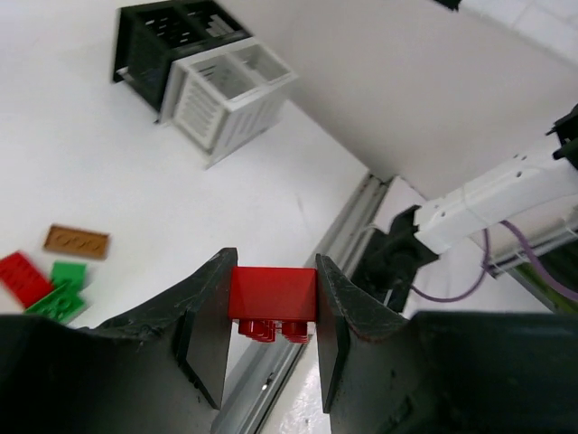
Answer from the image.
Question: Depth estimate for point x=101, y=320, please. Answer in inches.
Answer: 15.5 inches

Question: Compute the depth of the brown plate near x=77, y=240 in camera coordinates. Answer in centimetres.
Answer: 41.8 centimetres

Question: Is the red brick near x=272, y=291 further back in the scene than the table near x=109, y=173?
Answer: no

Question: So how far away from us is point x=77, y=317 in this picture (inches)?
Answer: 15.1 inches

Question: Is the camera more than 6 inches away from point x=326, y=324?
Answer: no

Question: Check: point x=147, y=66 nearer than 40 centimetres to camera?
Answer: no

